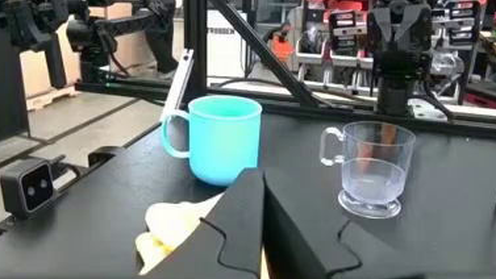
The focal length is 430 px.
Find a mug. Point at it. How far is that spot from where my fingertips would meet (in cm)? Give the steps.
Where the fingertips would meet: pixel (260, 183), depth ≈ 10.9 cm
Mug: pixel (229, 149), depth ≈ 49.6 cm
Forward = object depth - fingertip depth = 49.6 - 10.9 = 38.7 cm
Right of the fingertips ≈ 0.2 cm
Down from the fingertips ≈ 2.6 cm
Distance = √(forward² + right² + down²) = √(38.7² + 0.2² + 2.6²) = 38.8 cm
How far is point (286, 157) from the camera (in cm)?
60.9
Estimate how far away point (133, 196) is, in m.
0.50
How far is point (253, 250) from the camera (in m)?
0.06
